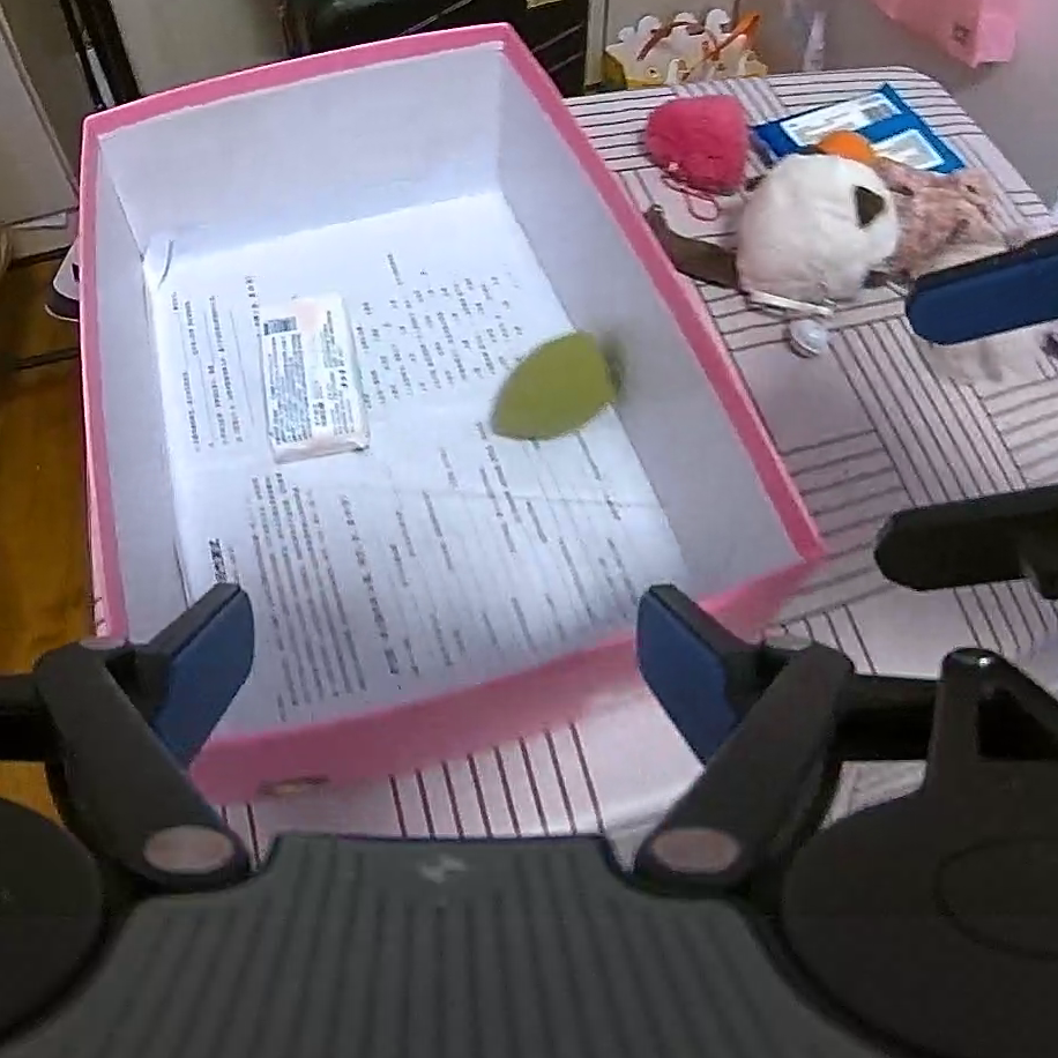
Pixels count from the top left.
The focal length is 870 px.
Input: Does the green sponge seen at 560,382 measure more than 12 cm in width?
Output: no
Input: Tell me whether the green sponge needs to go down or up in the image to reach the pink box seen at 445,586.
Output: down
